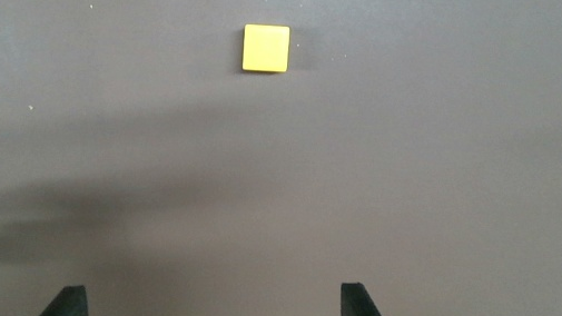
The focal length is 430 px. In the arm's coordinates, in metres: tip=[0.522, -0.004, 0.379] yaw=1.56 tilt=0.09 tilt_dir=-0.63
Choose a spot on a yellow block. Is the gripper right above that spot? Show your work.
Yellow block: pixel (266, 43)
Going straight down, the gripper lands at: (247, 124)
Offset right in the picture ≈ 0.024 m
Offset up in the picture ≈ 0.099 m
Picture right, in the arm's axes = (cos(yaw), sin(yaw)) = (cos(1.56), sin(1.56)) = (0.011, 1.000)
Picture up, in the arm's axes = (-sin(yaw), cos(yaw)) = (-1.000, 0.011)
Move = offset right × picture right + offset up × picture up = 0.024 × (0.011, 1.000) + 0.099 × (-1.000, 0.011) = (-0.099, 0.025) m
Target = tip + move = (0.522, -0.004) + (-0.099, 0.025) = (0.423, 0.021) m
Distance to move = √((-0.099)² + 0.025²) = 0.102 m
Lined up (within 0.02 m)? 0.102 ≥ 0.02, so no
